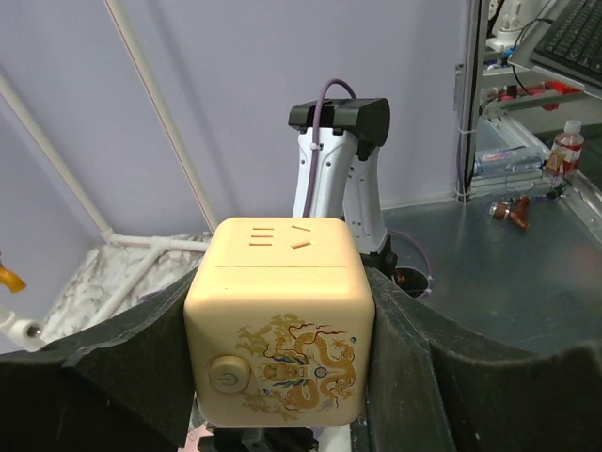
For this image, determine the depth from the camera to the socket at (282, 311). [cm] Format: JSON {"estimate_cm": 10.3}
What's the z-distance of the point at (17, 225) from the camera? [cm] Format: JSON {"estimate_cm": 84.6}
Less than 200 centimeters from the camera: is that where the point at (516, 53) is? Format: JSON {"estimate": true}
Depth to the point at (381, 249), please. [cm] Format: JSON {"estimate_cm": 62.8}
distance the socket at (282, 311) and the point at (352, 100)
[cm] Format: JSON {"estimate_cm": 40.1}
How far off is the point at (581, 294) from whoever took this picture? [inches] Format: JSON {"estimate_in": 26.0}
